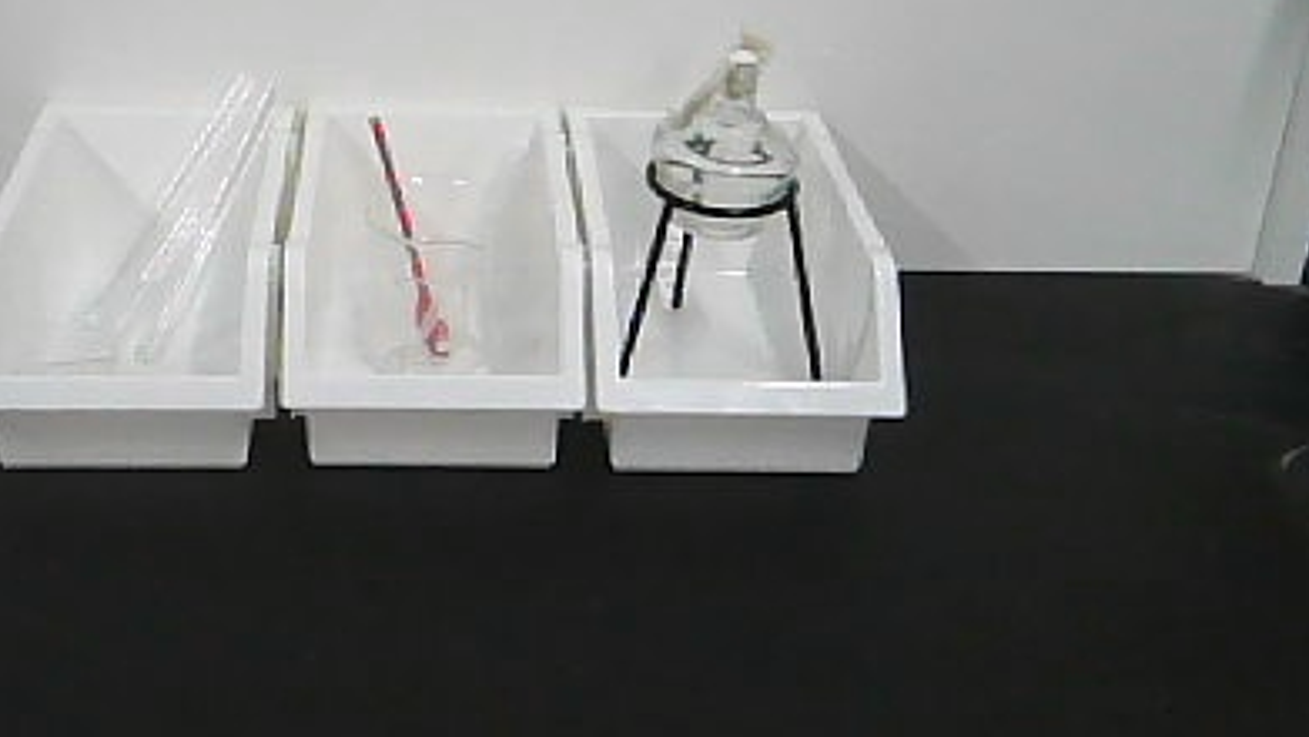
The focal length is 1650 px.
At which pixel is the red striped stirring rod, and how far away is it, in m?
(436, 329), 0.962 m
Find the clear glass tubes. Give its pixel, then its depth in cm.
(192, 229), 100.4 cm
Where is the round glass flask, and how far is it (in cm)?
(721, 159), 90.6 cm
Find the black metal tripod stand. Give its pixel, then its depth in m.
(681, 256), 1.022 m
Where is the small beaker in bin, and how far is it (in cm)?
(396, 336), 96.6 cm
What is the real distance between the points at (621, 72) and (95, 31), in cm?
31.8
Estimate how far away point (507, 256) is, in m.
1.031
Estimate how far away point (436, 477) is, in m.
0.865
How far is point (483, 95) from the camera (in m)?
1.008
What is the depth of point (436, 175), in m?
1.014
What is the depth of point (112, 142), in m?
1.005
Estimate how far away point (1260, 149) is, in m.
1.014
